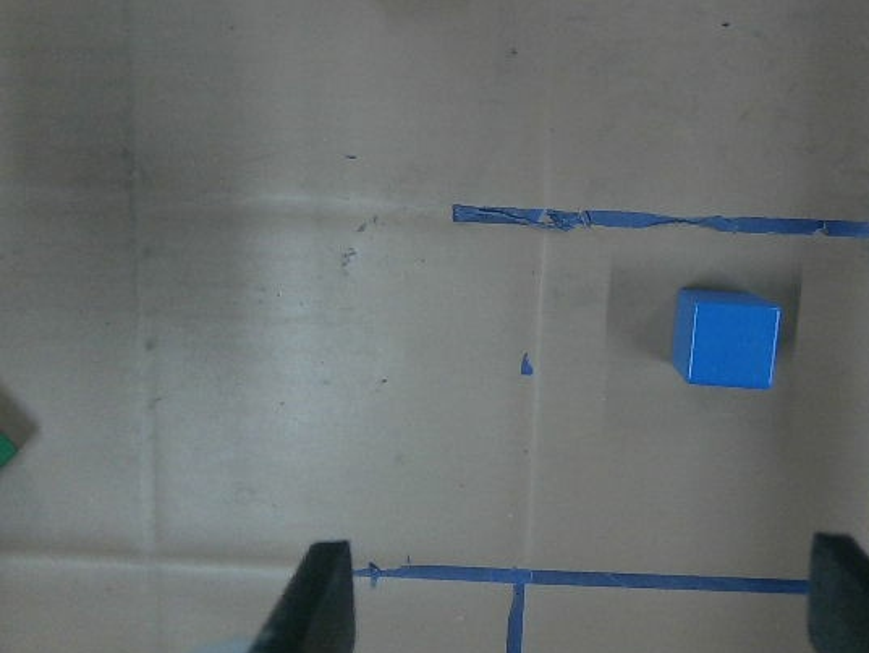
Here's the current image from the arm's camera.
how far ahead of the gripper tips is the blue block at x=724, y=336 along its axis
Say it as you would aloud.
twenty-seven centimetres

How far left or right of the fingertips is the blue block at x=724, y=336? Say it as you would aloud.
ten centimetres right

